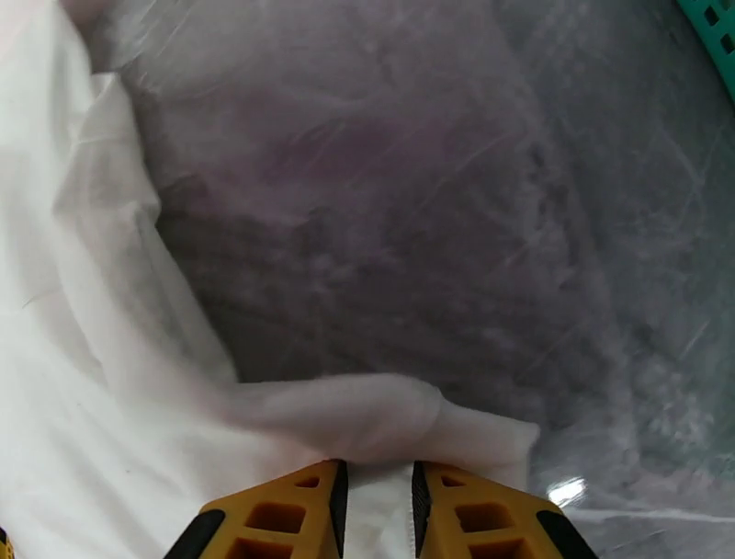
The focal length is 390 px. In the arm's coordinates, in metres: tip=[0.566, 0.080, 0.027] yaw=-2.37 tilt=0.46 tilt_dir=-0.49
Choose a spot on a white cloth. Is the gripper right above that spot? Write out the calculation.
White cloth: pixel (367, 414)
Going straight down, the gripper lands at: (388, 469)
Error right in the image ≈ -0.004 m
Error up in the image ≈ 0.017 m
Image right, in the arm's axes = (cos(yaw), sin(yaw)) = (cos(-2.37), sin(-2.37)) = (-0.717, -0.697)
Image up, in the arm's axes = (-sin(yaw), cos(yaw)) = (0.697, -0.717)
Move = error right × image right + error up × image up = -0.004 × (-0.717, -0.697) + 0.017 × (0.697, -0.717) = (0.015, -0.009) m
Target = tip + move = (0.566, 0.080) + (0.015, -0.009) = (0.581, 0.071) m
Distance to move = √(0.015² + (-0.009)²) = 0.017 m
Lined up (within 0.02 m)? 0.017 < 0.02, so yes
